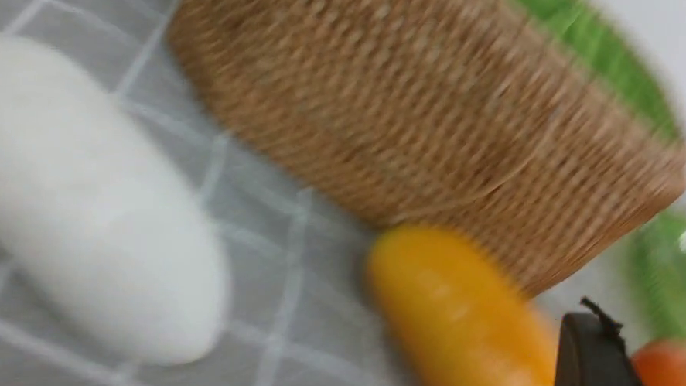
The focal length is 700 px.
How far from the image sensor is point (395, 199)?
1.098 ft

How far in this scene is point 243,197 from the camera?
0.33 metres

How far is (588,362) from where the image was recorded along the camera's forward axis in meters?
0.09

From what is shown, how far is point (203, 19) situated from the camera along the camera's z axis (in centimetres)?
33.7

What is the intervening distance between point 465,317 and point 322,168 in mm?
98

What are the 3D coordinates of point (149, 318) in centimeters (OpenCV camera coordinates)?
(-6.2, 4.1, 23.3)

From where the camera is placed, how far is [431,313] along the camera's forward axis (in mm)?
287

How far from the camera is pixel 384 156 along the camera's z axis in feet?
1.06

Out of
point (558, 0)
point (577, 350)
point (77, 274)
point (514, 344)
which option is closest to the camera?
point (577, 350)

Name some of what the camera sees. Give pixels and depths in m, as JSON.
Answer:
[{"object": "radish", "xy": [63, 194], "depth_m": 0.223}]

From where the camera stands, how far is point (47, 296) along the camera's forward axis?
232 millimetres

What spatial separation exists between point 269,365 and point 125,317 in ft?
0.24

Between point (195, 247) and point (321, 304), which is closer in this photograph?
point (195, 247)

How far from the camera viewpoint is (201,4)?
34.2 centimetres

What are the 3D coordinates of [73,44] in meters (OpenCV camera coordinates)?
(-0.120, -0.066, 0.323)

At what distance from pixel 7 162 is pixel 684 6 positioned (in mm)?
703

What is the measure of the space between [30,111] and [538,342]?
0.695 ft

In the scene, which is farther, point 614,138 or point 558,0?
point 558,0
